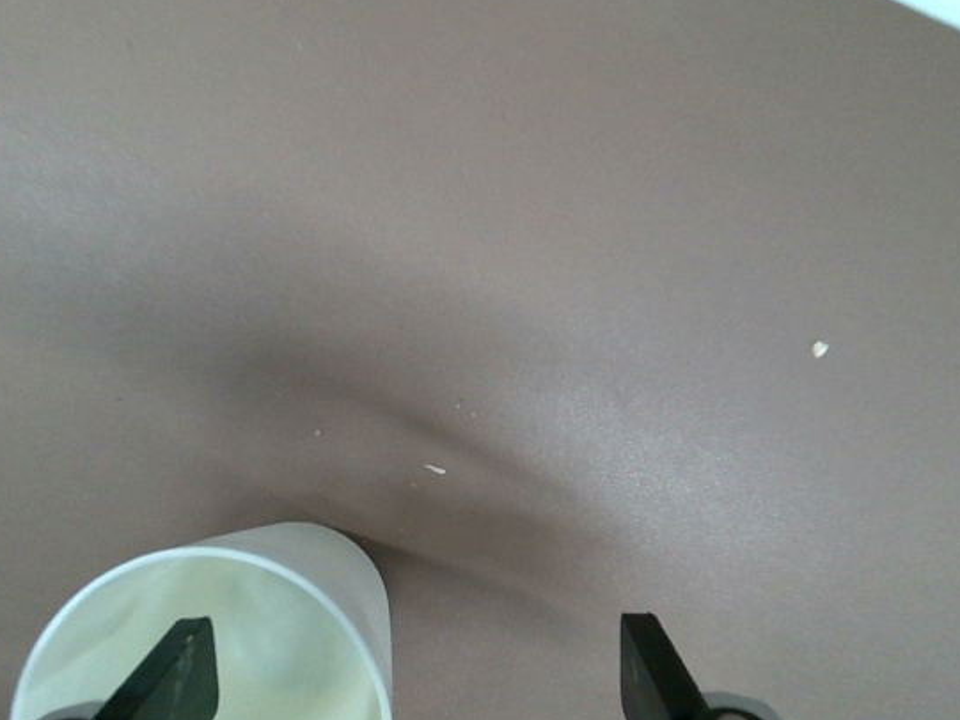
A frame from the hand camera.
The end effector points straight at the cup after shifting 3.5 centimetres to the left and 4.6 centimetres down.
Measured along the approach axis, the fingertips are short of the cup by 4.0 centimetres.
